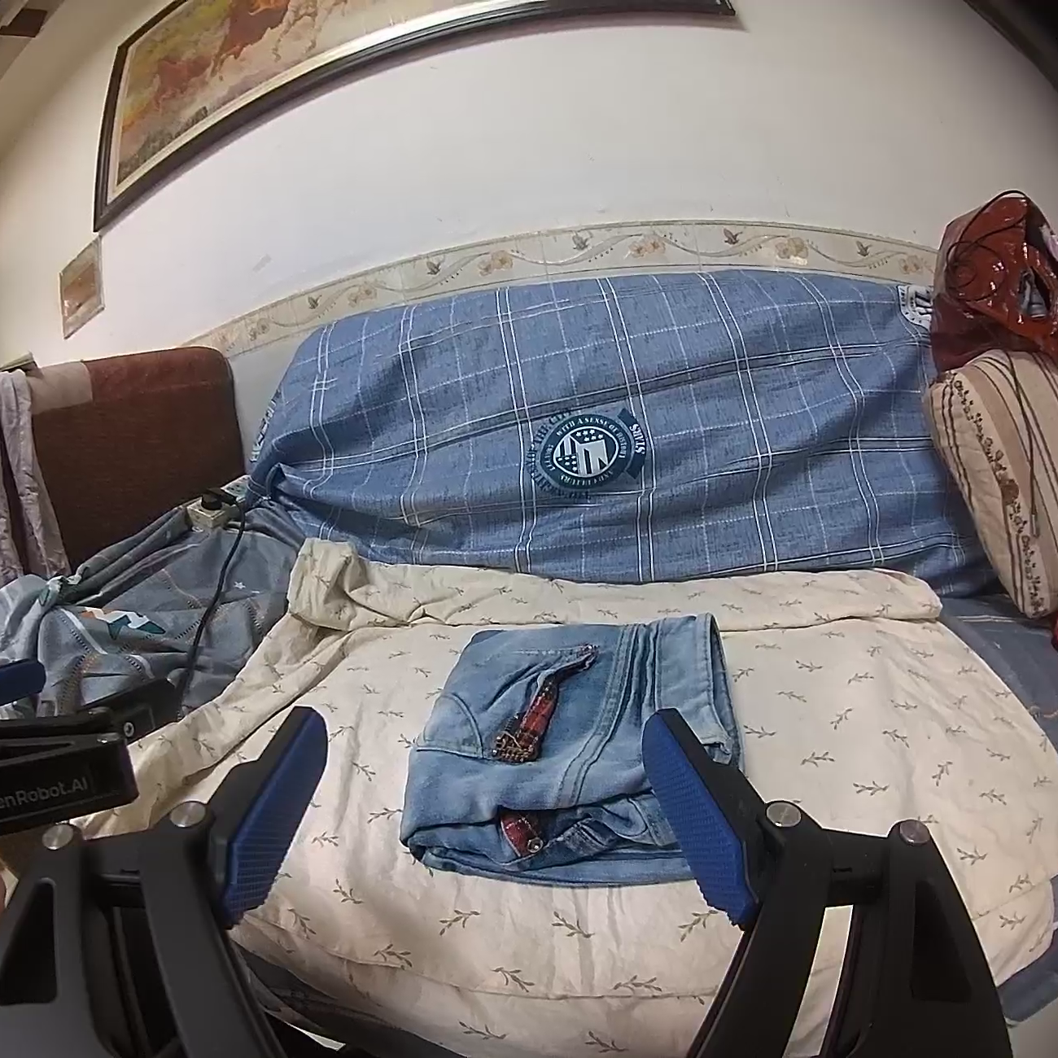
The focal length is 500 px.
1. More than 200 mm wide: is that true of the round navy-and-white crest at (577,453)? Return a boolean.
False
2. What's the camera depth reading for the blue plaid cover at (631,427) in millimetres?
609
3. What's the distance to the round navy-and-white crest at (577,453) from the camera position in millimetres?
620
